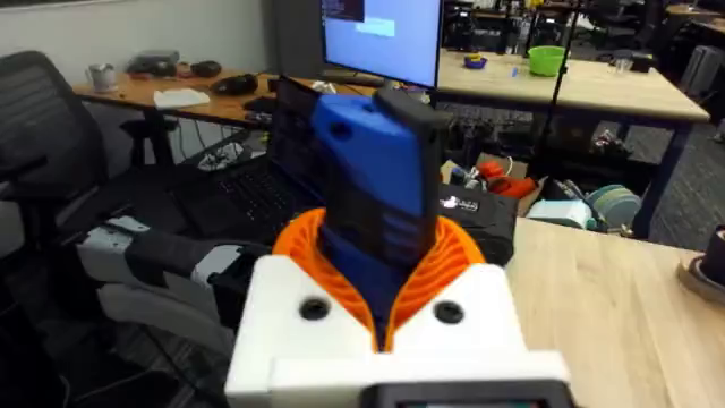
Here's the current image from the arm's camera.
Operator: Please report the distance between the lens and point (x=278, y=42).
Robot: Point (x=278, y=42) sits about 11.8 ft away.
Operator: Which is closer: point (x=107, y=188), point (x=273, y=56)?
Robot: The nearer one is point (x=107, y=188).
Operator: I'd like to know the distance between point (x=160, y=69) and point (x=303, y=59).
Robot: Straight line: 4.7 ft.
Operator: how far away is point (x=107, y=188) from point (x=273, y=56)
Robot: I get 7.6 ft.
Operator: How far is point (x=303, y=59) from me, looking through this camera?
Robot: It's roughly 11.1 ft from the lens.
